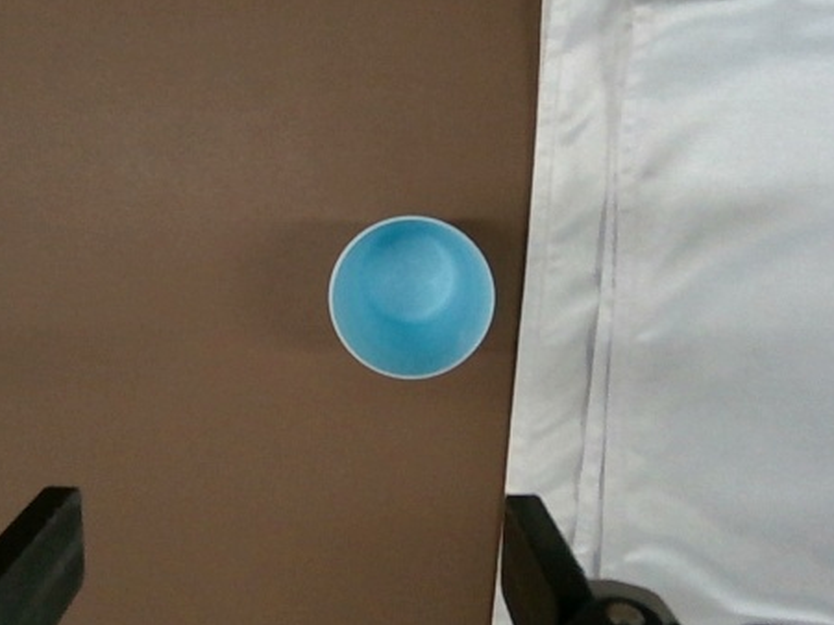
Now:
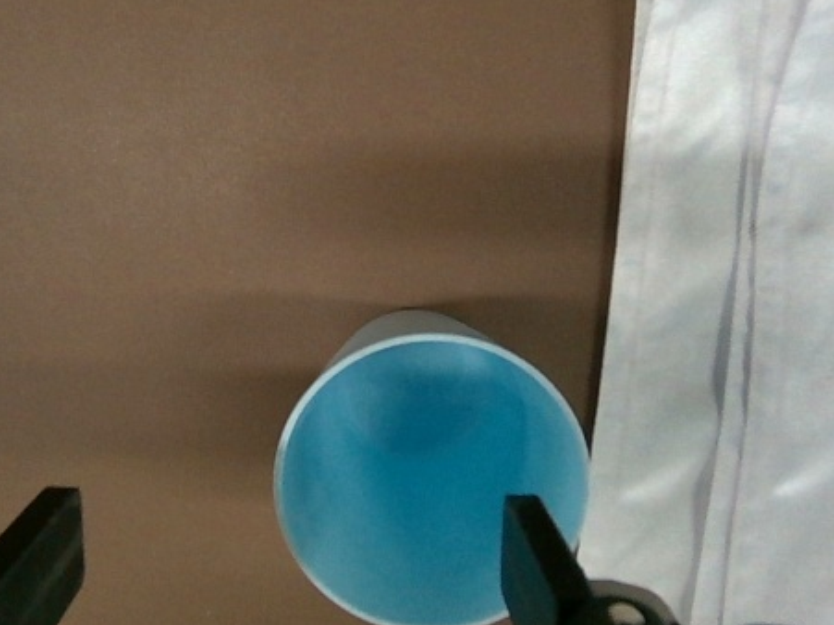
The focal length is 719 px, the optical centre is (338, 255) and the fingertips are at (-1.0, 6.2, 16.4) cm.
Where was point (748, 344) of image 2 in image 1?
[614, 247]
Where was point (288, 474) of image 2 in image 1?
[333, 294]
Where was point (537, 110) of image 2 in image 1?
[482, 104]
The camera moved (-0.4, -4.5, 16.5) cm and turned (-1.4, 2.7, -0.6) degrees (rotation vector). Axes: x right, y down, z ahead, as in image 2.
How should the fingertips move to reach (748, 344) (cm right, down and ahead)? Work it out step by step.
Match in image 1: (614, 247)
Lens distortion: small
With the camera's turn undone = (614, 247) rotated by (1.4, -2.7, 0.6) degrees = (576, 232)
Shift in x = 576 - 748 = -172 px
Pixels from centre = 576 - 338 = 238 px
Depth = (focal length * move right - pixels from centre * move ahead) / shift = (719 * (-0.4) - 238 * 16.5) / (-172) = (-287.6 - 3927) / (-172) = -4214.6 / (-172) = 24.5 cm
Right of the camera = (x - centre x) * depth / focal length = (748 - 338) * 24.5 / 719 = 14.0 cm
Down from the camera = (y - centre y) * depth / focal length = (344 - 255) * 24.5 / 719 = 3.0 cm
From the fingertips = (right, down, depth) - fingertips = (14.0, 3.0, 24.5) - (-1.0, 6.2, 16.4) = (15.0, -3.2, 8.1) cm
Between the fingers? no
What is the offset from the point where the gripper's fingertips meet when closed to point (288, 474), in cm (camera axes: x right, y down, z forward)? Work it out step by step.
Match in image 1: (333, 294)
Lens distortion: small
With the camera's turn undone = (333, 294) rotated by (1.4, -2.7, 0.6) degrees = (299, 276)
Shift in y = 276 - 474 = -198 px
Pixels from centre = 276 - 255 = 21 px
Depth = (focal length * move down - pixels from centre * move ahead) / shift = (719 * (-4.5) - 21 * 16.5) / (-198) = (-3235.5 - 346.5) / (-198) = -3582 / (-198) = 18.1 cm
Right of the camera = (x - centre x) * depth / focal length = (288 - 338) * 18.1 / 719 = -1.3 cm
Down from the camera = (y - centre y) * depth / focal length = (474 - 255) * 18.1 / 719 = 5.5 cm
From the fingertips = (right, down, depth) - fingertips = (-1.3, 5.5, 18.1) - (-1.0, 6.2, 16.4) = (-0.3, -0.7, 1.7) cm
Between the fingers? no
